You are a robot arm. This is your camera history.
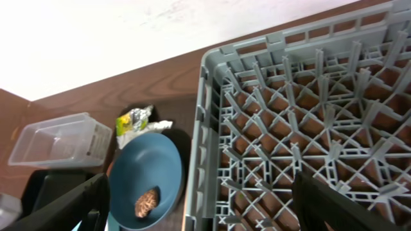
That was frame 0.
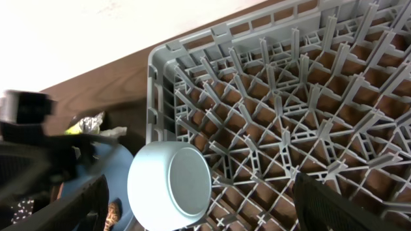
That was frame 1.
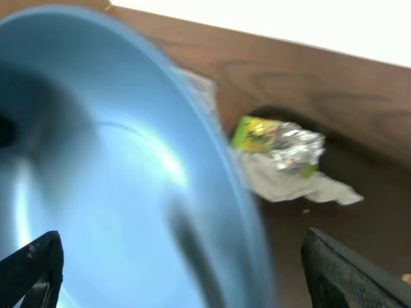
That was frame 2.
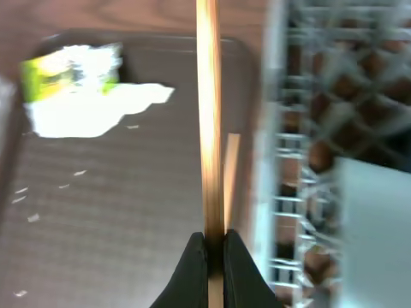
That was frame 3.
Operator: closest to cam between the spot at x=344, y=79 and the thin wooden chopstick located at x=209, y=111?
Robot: the thin wooden chopstick located at x=209, y=111
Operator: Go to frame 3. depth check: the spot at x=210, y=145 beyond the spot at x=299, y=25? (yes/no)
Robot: no
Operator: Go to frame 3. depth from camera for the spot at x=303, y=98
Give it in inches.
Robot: 11.8 inches
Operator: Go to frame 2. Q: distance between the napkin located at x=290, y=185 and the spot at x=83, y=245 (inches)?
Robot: 11.0 inches
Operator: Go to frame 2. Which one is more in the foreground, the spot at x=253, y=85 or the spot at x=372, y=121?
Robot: the spot at x=372, y=121
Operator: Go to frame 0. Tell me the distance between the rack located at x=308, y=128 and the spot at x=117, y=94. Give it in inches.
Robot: 23.0 inches
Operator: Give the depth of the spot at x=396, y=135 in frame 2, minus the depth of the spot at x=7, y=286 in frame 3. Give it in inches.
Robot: 2.2 inches
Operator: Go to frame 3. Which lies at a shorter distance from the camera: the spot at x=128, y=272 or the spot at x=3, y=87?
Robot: the spot at x=128, y=272
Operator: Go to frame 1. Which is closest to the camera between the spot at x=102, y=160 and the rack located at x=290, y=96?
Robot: the spot at x=102, y=160
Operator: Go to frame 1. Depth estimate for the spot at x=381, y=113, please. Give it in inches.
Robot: 11.6 inches
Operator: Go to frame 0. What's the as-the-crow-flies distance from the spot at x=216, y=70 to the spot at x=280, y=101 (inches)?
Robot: 6.1 inches
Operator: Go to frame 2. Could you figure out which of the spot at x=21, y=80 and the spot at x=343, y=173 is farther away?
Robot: the spot at x=343, y=173
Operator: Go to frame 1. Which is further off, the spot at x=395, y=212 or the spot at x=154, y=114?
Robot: the spot at x=154, y=114
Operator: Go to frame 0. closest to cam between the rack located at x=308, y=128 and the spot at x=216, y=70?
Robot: the rack located at x=308, y=128
